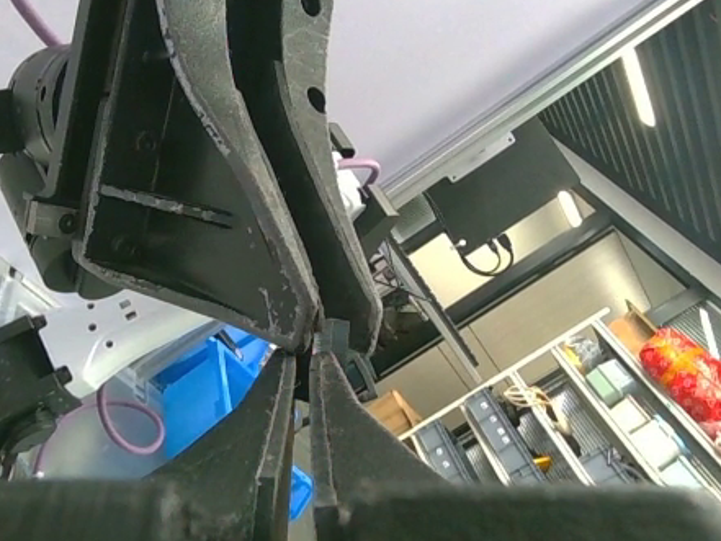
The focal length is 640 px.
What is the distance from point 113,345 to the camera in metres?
0.468

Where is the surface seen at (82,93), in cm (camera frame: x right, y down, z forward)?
(-8.1, -5.2, 18.0)

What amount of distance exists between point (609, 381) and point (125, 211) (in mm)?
3871

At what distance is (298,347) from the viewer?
14.0 centimetres

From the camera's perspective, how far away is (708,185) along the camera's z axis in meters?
3.572

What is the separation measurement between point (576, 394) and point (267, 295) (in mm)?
3943

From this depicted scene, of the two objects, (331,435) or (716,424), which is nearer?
(331,435)

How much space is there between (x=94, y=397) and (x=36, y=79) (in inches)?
23.35

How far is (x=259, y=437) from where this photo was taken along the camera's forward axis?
9.0cm

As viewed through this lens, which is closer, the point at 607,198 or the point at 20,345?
the point at 20,345

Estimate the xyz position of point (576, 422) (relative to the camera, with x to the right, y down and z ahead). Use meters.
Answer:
(1.233, 0.875, 3.730)

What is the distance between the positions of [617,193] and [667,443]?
1724 mm

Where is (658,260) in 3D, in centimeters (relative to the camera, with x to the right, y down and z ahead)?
(184.6, -6.0, 408.5)

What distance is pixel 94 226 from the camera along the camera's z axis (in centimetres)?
17.5

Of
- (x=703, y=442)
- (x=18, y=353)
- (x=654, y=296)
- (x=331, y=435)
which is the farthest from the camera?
(x=654, y=296)

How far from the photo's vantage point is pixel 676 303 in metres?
3.961

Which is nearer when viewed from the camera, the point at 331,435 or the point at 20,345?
the point at 331,435

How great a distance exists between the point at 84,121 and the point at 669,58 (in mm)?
3590

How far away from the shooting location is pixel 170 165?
0.177m

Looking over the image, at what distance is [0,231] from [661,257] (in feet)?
13.219

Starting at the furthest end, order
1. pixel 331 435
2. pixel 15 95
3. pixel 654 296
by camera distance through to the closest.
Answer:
pixel 654 296 → pixel 15 95 → pixel 331 435

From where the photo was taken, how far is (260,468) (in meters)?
0.079

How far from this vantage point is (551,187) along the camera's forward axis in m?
0.953
